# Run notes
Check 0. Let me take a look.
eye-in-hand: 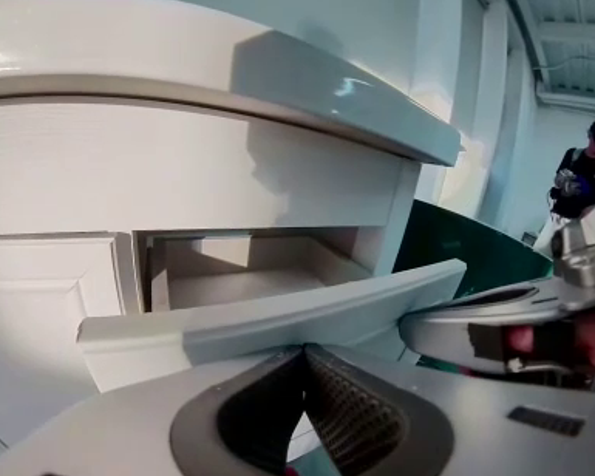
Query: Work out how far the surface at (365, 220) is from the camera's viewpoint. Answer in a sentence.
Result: In this image, the depth of the surface at (365, 220) is roughly 0.265 m.
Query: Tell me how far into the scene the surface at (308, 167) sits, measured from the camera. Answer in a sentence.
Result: From where the picture was taken, the surface at (308, 167) is about 0.200 m away.
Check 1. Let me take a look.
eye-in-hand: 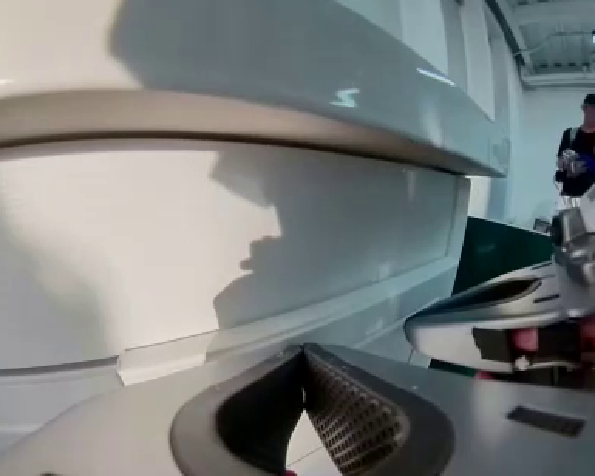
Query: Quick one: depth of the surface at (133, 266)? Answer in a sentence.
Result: The surface at (133, 266) lies at roughly 0.093 m from the camera.
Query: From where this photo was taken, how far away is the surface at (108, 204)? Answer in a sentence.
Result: The surface at (108, 204) appears at a camera distance of 0.082 m.
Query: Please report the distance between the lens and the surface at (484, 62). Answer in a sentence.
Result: From where the picture was taken, the surface at (484, 62) is about 1.275 m away.
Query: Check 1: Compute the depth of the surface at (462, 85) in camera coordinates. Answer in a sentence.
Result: The distance between the lens and the surface at (462, 85) is 1.374 m.
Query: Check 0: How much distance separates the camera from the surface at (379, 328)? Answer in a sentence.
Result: The camera's distance to the surface at (379, 328) comes out to 0.145 m.
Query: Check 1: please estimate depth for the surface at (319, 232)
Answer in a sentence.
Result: The camera's distance to the surface at (319, 232) comes out to 0.129 m.
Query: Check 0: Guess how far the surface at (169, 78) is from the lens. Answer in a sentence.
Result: The image puts the surface at (169, 78) at a depth of 0.100 m.
